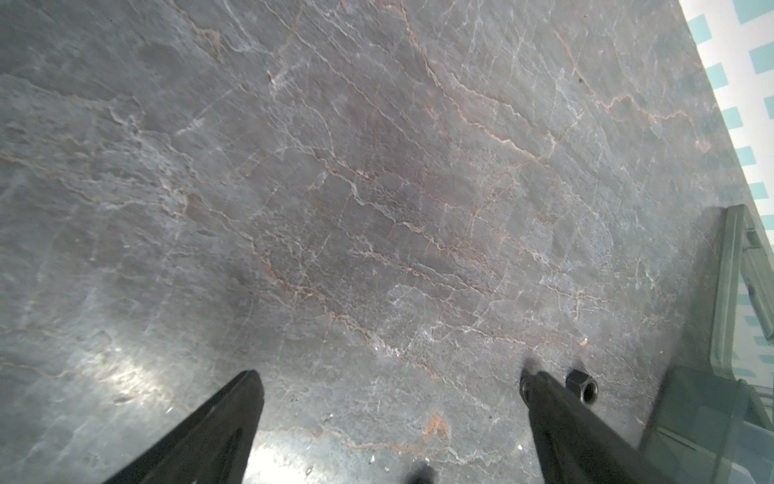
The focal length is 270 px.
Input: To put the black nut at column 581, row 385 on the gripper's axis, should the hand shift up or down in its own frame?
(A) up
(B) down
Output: (B) down
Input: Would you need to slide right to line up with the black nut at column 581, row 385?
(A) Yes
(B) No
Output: (A) Yes
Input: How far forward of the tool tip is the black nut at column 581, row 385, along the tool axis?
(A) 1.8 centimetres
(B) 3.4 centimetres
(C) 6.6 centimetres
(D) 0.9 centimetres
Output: (C) 6.6 centimetres
